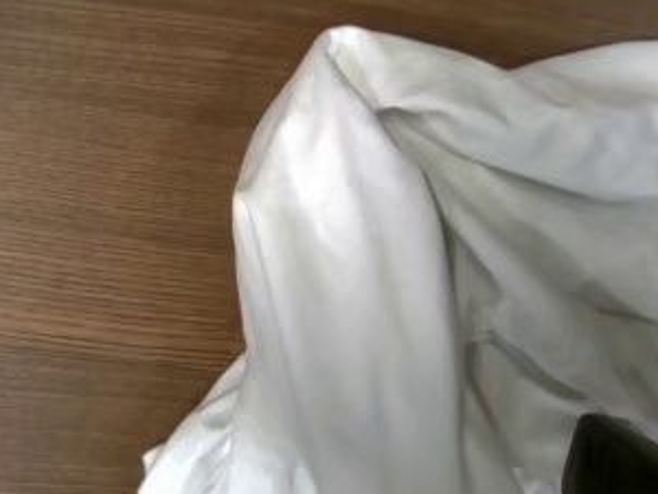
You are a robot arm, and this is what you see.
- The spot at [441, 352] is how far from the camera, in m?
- Approx. 0.267m.
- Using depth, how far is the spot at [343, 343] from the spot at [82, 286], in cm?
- Approx. 10.9cm.
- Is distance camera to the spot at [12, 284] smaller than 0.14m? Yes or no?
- No.
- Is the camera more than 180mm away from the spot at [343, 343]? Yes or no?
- Yes.
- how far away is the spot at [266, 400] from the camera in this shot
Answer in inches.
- Approx. 10.9in.
